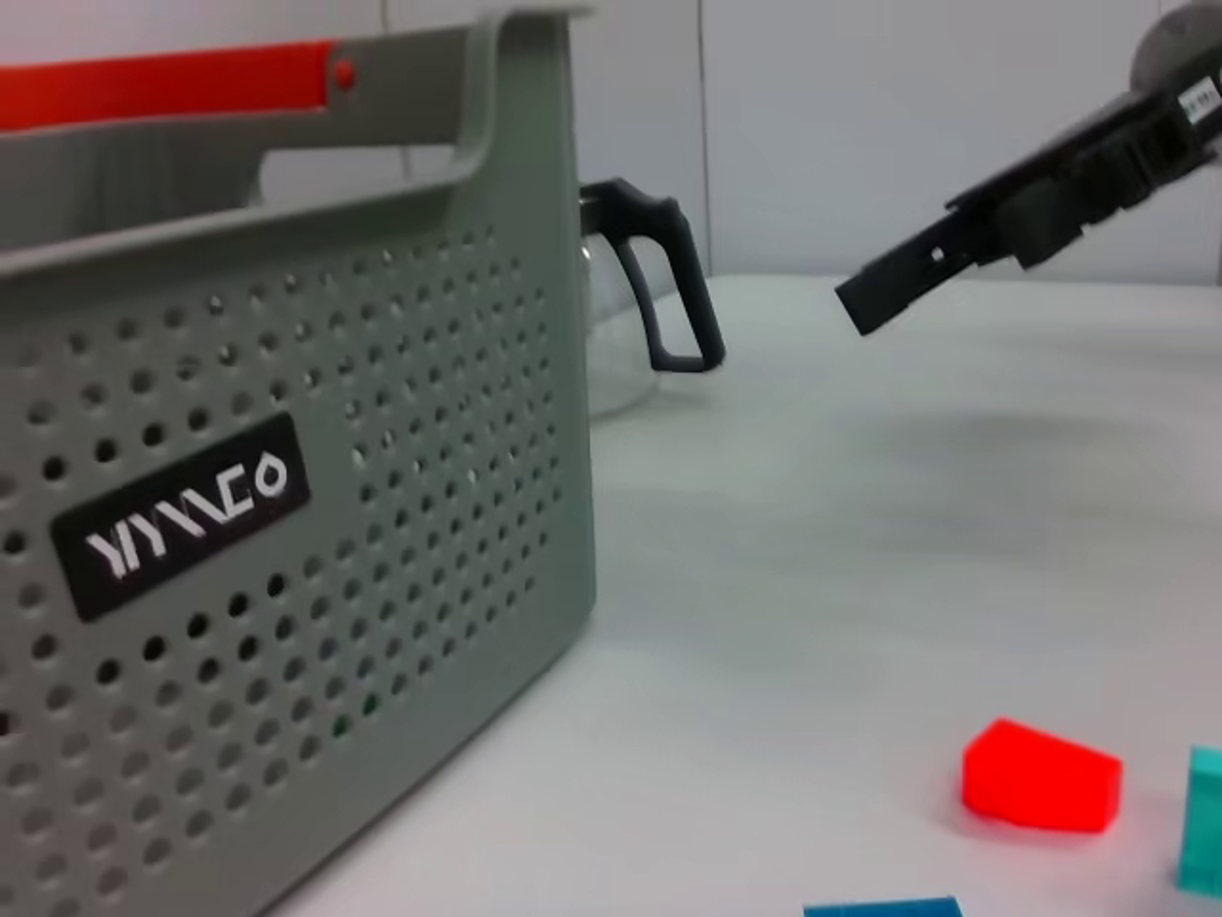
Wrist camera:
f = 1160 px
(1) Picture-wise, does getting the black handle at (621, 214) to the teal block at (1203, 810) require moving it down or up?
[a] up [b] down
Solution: b
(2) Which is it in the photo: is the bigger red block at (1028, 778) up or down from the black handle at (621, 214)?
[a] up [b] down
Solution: b
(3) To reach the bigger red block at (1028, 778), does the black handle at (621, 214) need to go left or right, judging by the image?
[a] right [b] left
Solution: a
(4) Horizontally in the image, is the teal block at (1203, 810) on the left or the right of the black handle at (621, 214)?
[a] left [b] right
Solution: b
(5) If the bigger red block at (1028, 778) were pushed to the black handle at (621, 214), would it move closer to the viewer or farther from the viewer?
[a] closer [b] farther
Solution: b
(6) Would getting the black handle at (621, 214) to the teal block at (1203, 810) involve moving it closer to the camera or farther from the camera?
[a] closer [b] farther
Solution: a
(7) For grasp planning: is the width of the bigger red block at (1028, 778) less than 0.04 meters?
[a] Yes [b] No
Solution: a
